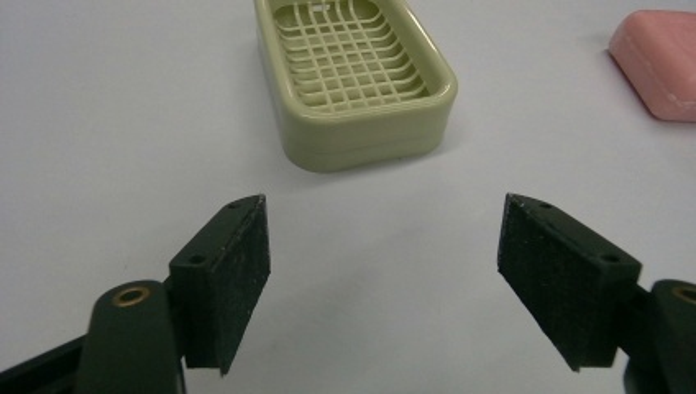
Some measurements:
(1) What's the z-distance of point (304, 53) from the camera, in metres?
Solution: ~0.200 metres
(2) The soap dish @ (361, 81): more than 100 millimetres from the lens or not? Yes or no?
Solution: yes
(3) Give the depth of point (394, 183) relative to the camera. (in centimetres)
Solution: ~17.4 centimetres
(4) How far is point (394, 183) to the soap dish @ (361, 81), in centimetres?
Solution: ~6.1 centimetres
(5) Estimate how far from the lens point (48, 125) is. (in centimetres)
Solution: ~18.0 centimetres
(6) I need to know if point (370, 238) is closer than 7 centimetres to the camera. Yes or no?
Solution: no
